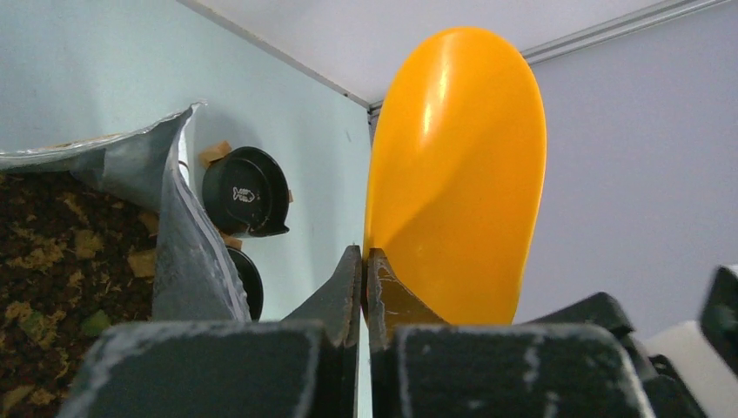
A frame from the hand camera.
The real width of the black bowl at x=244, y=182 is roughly 12.8 centimeters.
